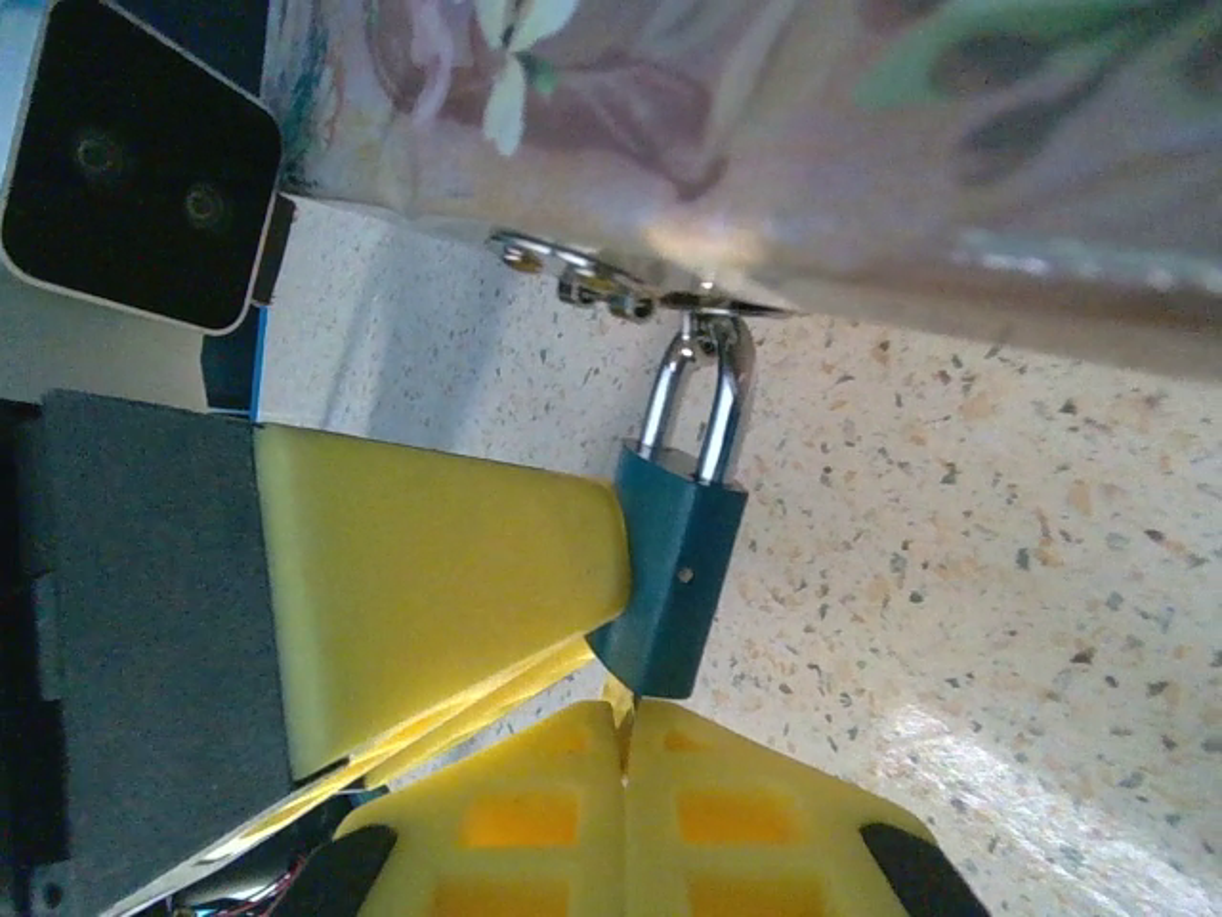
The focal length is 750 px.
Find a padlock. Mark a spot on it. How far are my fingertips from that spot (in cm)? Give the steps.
Where the fingertips would meet: pixel (625, 744), depth ≈ 9.3 cm
Padlock: pixel (680, 505), depth ≈ 8.5 cm
Forward = object depth - fingertip depth = 8.5 - 9.3 = -0.8 cm
Right of the fingertips ≈ 0.6 cm
Down from the fingertips ≈ -3.0 cm
Total distance = √(forward² + right² + down²) = √((-0.8)² + 0.6² + (-3.0)²) = 3.2 cm
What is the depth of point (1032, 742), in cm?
10.9
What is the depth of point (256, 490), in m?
0.072
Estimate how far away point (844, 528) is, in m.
0.136
